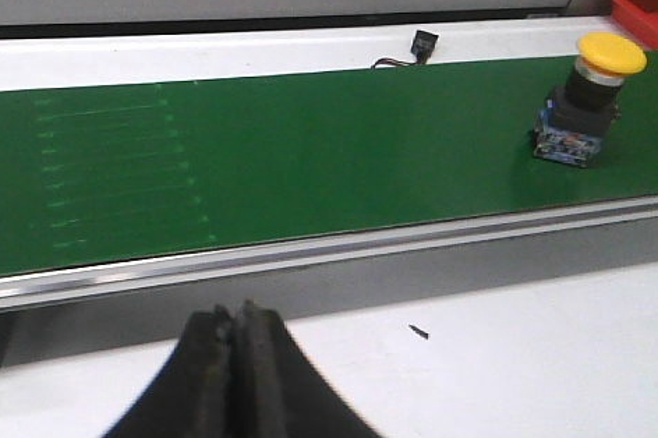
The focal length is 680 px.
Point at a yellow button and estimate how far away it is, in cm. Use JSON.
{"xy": [608, 52], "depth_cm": 40.5}
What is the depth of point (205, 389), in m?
0.090
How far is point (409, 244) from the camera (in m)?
0.387
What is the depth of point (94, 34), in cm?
61.7
